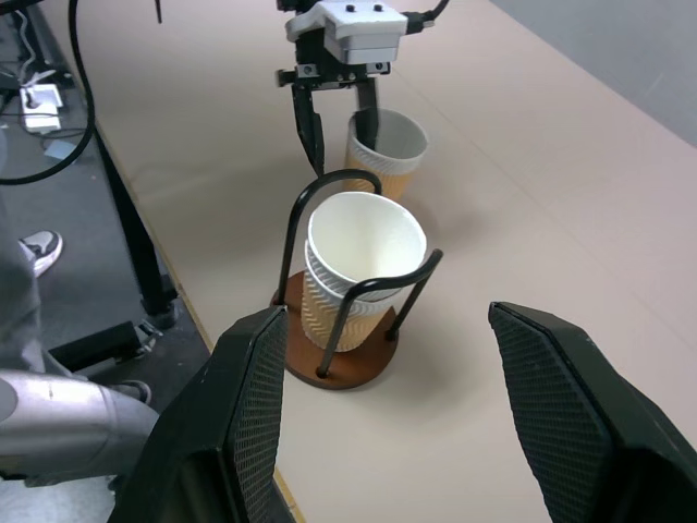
Query: Report the depth value at the point at (327, 284).
(a) 18in (b) 10in
Result: b
Query: Depth estimate for the point at (187, 393), please.
(a) 3in (b) 2in
Result: a
Query: Work out whether the point at (121, 145) or the point at (261, 455) is the more distant one.
(a) the point at (121, 145) (b) the point at (261, 455)
Result: a
Query: If you measured from the camera, would the point at (64, 435) or the point at (206, 302) be closer?
(a) the point at (206, 302) (b) the point at (64, 435)
Result: a
Query: What's the camera depth reading for the point at (623, 264)?
(a) 30in (b) 48in (c) 79in (d) 18in
Result: d
